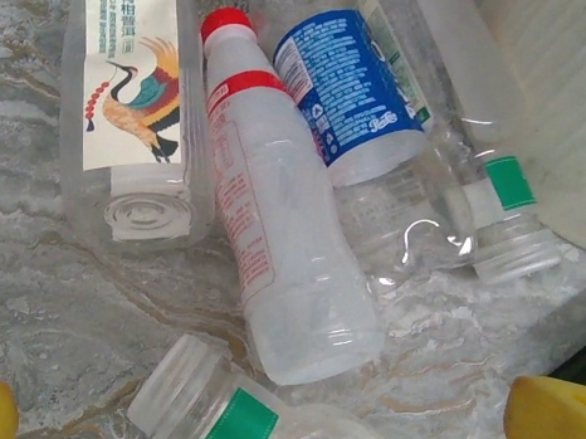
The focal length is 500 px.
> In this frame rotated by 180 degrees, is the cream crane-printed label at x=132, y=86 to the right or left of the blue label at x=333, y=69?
right
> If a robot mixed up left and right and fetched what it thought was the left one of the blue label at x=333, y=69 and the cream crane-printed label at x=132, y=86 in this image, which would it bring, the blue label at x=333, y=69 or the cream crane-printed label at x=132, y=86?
the blue label
